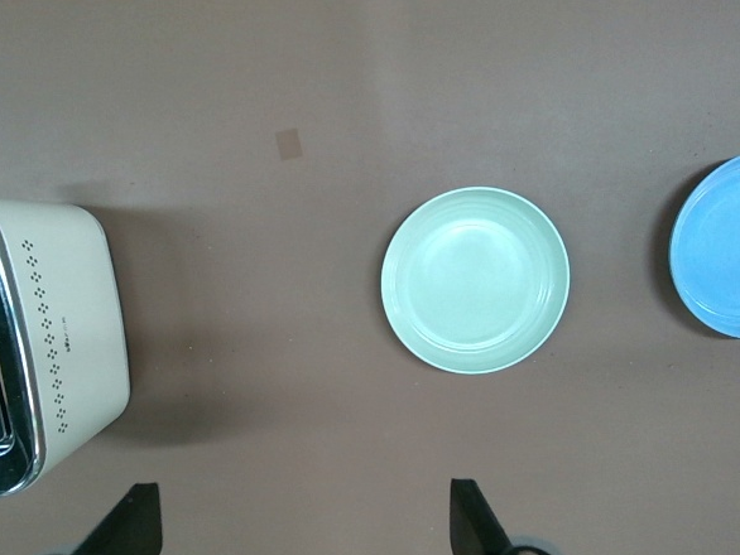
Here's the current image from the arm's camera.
Operator: Which side should I shove the toaster near (30, 262) from, right or left, so it slides out of the frame across the closer side edge?
Robot: right
Operator: Does hugging the right side of the frame give more or less clearance from the toaster near (30, 262) than hugging the left side?
Robot: more
